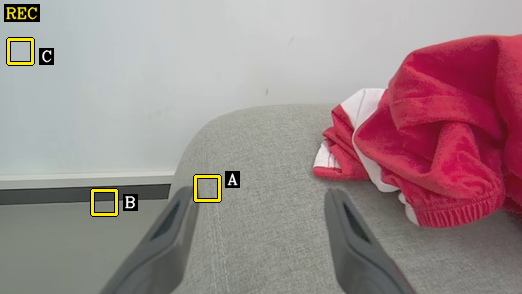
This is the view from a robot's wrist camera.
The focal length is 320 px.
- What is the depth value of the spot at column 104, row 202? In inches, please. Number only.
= 26.2
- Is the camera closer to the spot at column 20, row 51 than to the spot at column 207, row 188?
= no
